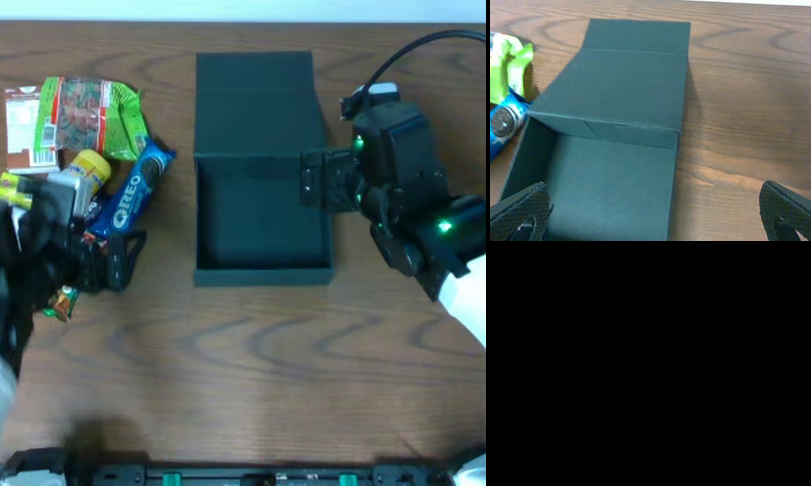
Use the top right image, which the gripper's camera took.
Prompt: To get my fingers lined up with the container near [606, 188], which way and how far do I move sideways? Round it. Spell it out.
Response: Seven centimetres left.

Prompt: Estimate how far from the lens the container near [606, 188] is. Round it. Spell it out.
Response: Thirty-one centimetres.

